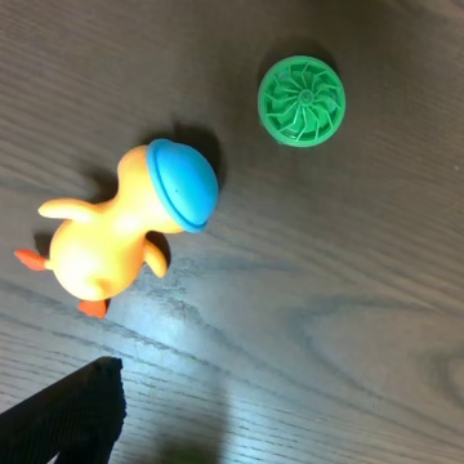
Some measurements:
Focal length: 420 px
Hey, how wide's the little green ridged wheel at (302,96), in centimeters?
5.0 cm

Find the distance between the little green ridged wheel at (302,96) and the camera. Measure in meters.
0.238 m

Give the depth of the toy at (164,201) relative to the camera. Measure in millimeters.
213 mm

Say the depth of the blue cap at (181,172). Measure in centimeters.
21.6 cm

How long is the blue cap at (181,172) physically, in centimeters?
5.0 cm

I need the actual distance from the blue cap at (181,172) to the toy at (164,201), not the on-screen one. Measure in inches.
0.7 in

